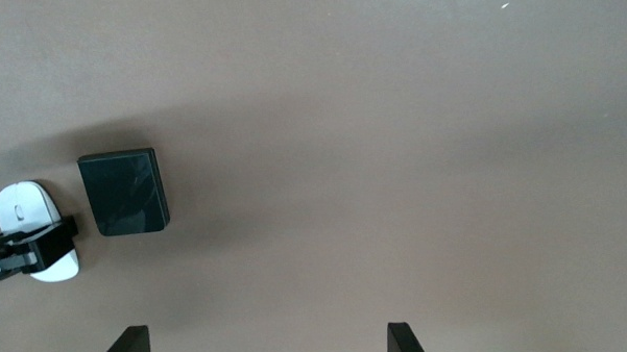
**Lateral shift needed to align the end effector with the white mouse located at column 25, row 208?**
26 cm left.

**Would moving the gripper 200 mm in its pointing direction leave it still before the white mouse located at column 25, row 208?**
Yes.

